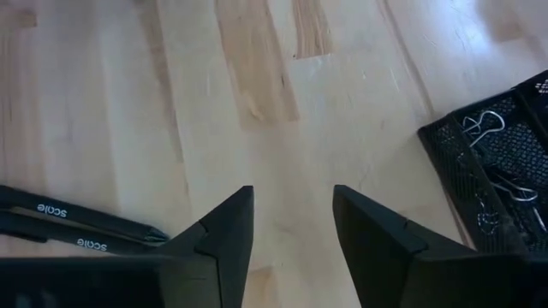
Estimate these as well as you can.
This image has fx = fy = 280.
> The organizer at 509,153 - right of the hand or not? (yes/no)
Yes
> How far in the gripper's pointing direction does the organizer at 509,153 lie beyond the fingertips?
0.072 m
